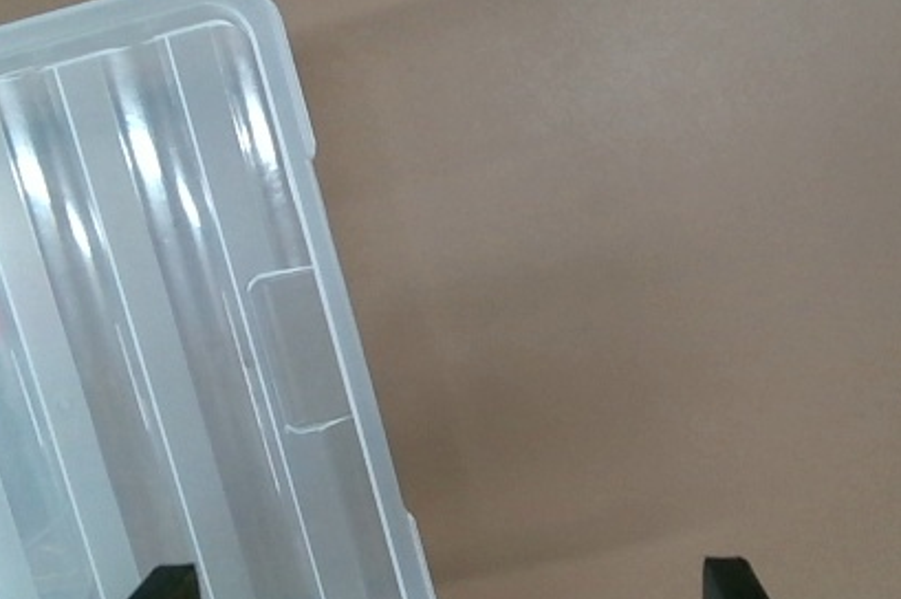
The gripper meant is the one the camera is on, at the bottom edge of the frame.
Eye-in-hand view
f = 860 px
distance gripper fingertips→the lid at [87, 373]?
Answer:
approx 0.415 m
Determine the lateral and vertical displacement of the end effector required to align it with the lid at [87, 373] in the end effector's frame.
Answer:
left by 0.237 m and down by 0.043 m
